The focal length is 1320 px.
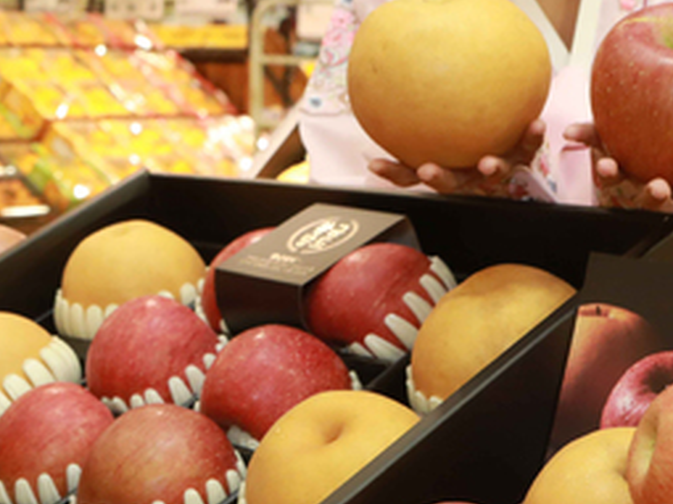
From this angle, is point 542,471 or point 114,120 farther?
point 114,120

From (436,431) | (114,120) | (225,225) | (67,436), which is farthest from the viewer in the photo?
(114,120)

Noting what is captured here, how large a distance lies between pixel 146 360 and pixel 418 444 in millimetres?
462

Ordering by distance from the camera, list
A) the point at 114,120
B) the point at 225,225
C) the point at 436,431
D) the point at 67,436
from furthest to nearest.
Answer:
1. the point at 114,120
2. the point at 225,225
3. the point at 67,436
4. the point at 436,431

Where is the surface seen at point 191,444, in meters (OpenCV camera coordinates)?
(-0.15, 0.20, 1.36)

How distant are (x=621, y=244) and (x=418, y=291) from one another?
23cm

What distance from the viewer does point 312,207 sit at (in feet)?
5.69

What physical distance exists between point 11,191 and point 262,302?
449cm

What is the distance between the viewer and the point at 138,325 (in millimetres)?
1572

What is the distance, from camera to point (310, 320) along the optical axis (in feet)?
5.32

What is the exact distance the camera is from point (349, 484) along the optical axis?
1.15m

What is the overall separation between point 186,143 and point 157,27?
1408 mm

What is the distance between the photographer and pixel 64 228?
1909mm

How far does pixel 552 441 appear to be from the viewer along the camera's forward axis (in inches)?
50.9

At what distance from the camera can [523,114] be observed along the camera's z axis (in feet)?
5.15

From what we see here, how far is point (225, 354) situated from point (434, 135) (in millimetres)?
349

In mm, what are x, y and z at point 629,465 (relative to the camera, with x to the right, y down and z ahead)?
(225, 165, 1102)

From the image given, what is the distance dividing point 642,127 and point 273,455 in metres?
0.54

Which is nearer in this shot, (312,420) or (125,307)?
(312,420)

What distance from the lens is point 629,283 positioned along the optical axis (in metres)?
1.28

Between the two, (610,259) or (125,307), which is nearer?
(610,259)

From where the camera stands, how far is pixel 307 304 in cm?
161

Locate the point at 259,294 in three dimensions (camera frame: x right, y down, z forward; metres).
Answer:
(-0.09, 0.05, 1.59)
